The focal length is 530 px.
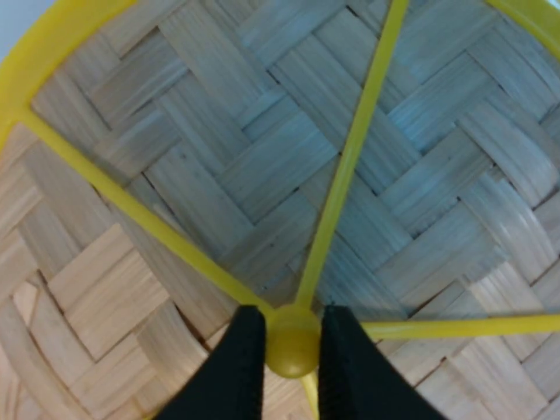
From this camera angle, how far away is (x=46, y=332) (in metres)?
0.136

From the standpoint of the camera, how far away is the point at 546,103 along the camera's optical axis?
0.129m

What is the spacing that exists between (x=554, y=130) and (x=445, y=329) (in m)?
0.055

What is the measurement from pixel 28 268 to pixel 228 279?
0.055m

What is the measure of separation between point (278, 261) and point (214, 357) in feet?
0.123

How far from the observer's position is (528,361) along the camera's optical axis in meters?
0.127

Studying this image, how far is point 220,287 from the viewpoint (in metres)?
0.126

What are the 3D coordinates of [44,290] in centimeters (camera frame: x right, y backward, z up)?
(-6.1, -13.7, -2.1)

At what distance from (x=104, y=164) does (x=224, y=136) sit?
0.105 feet

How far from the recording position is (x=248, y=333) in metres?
0.101

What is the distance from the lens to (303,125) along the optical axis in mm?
131

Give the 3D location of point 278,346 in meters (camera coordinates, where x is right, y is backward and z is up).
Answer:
(0.000, -0.112, -0.029)

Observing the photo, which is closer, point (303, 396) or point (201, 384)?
point (201, 384)

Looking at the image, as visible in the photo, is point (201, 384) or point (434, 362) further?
point (434, 362)

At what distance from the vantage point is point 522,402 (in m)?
0.127

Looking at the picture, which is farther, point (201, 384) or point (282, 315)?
point (282, 315)

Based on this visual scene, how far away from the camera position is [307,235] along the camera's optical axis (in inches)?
4.98

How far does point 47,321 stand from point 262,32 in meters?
0.092

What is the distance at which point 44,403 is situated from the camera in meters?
0.136

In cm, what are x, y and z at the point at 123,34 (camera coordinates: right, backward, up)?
(-4.1, -13.8, 4.5)

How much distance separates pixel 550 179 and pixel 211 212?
8.3cm
